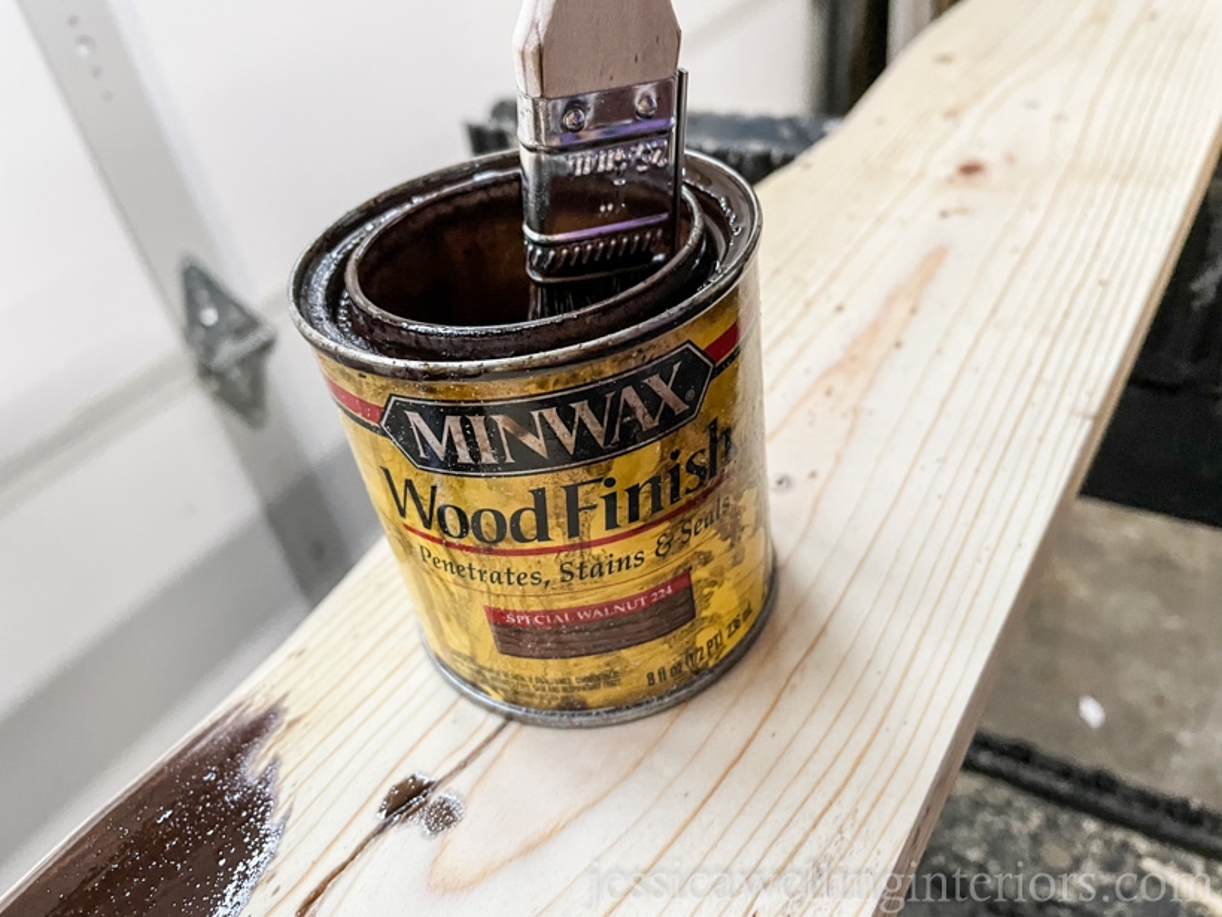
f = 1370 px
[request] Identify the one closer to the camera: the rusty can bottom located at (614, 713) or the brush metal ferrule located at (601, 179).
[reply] brush metal ferrule
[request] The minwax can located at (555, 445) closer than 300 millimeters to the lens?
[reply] yes
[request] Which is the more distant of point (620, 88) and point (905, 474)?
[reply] point (905, 474)
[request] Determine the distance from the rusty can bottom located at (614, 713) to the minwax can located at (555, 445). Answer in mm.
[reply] 66
